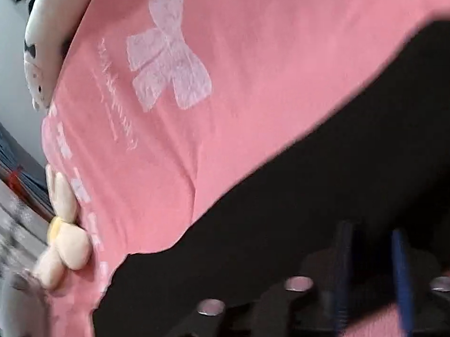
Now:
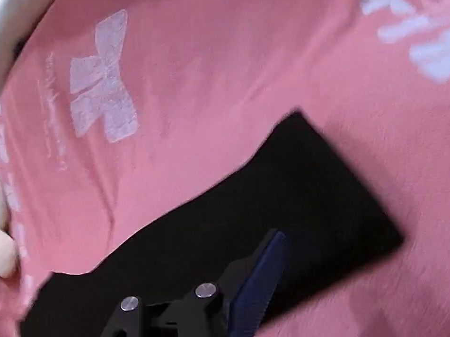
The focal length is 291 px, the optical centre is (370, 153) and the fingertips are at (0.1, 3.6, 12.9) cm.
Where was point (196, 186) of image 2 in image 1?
[295, 129]
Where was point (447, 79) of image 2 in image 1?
out of view
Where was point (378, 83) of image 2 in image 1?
out of view
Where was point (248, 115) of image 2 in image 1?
[348, 45]
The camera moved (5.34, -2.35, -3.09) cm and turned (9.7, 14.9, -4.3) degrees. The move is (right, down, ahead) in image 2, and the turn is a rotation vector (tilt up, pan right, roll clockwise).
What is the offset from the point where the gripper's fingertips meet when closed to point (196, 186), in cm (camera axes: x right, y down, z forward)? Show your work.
Match in image 1: (295, 129)
Lens distortion: too large to triangulate
Estimated depth ≈ 26.2 cm
Right of the camera ≈ -18.1 cm
Down from the camera ≈ 3.5 cm
From the fingertips = (right, down, depth) - fingertips = (-18.1, 3.5, 26.2) - (0.1, 3.6, 12.9) = (-18.2, -0.1, 13.3) cm
Between the fingers? no
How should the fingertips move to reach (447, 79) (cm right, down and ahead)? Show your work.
Match in image 1: out of view, so can't triangulate
Estimated depth ≈ 22.1 cm
Right of the camera ≈ 6.2 cm
Down from the camera ≈ -5.9 cm
From the fingertips = (right, down, depth) - fingertips = (6.2, -5.9, 22.1) - (0.1, 3.6, 12.9) = (6.1, -9.5, 9.2) cm
Between the fingers? no
